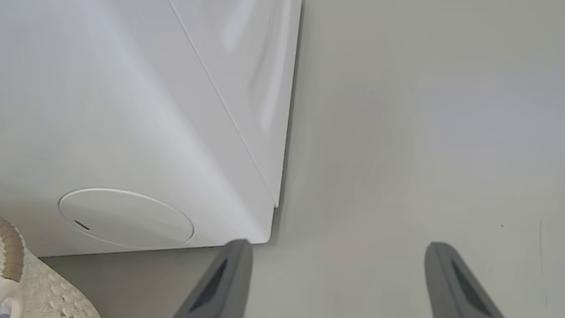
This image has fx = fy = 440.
Guess how far the spot at (44, 182) is from the lens.
Roughly 333 mm.
Guess how far the spot at (559, 68) is from the lens.
Roughly 444 mm.
Guess how far the spot at (4, 309) is from the lens.
Roughly 314 mm.
Guess how far the spot at (177, 141) is from the lens.
Roughly 277 mm.
Guess how far the spot at (90, 273) is from the lens.
Roughly 451 mm.
Guess how far the spot at (417, 12) is from the lens.
Roughly 559 mm.
What's the z-distance of the spot at (4, 224) from the camera?
Roughly 337 mm.
Please give distance of the spot at (4, 309) from the spot at (177, 141).
Roughly 176 mm.
